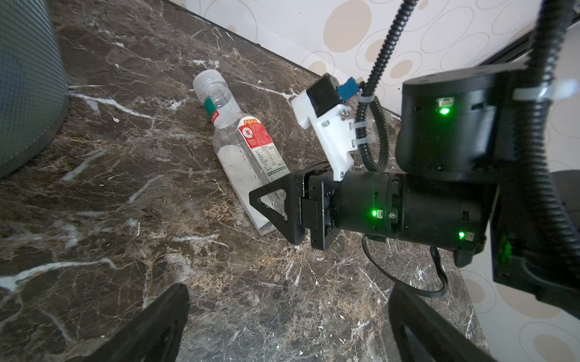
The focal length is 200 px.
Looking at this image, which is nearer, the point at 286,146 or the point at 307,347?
the point at 307,347

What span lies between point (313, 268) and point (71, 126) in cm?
32.1

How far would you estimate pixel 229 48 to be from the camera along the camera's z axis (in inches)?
14.27

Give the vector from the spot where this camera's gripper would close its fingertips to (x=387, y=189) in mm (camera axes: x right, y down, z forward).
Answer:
(82, -44, 72)

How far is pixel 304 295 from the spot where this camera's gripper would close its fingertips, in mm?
204

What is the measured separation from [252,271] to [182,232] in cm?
9.2

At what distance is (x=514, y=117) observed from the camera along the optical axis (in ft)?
0.35

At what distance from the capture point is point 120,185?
20.7cm

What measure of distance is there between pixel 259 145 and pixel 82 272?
196mm

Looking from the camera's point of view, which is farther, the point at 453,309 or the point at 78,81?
the point at 453,309

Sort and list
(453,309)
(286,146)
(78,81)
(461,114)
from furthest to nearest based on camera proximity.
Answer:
(453,309) > (286,146) > (78,81) > (461,114)

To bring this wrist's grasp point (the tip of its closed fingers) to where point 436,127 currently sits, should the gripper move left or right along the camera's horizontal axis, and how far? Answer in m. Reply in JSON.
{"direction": "right", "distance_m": 0.091}

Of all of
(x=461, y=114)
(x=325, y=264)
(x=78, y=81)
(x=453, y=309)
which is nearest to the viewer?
(x=461, y=114)

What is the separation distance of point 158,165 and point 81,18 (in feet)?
0.64

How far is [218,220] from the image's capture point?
248 mm

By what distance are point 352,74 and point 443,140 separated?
51.1cm

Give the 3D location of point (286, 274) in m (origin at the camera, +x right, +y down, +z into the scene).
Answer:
(-0.001, 0.117, 0.271)

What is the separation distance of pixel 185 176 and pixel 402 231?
235mm

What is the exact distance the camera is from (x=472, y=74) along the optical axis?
0.11m

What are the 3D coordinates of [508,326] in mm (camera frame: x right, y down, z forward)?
(563, 346, 513)

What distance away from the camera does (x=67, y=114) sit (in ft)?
0.67

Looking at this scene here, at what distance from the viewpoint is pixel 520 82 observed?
4.08 inches

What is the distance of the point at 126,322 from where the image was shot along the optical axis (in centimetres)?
17.6

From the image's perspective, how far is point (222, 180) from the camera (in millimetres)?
268

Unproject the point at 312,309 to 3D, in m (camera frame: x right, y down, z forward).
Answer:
(0.034, 0.163, 0.274)

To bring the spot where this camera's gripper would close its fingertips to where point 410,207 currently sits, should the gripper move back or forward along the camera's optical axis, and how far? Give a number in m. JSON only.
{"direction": "forward", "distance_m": 0.060}
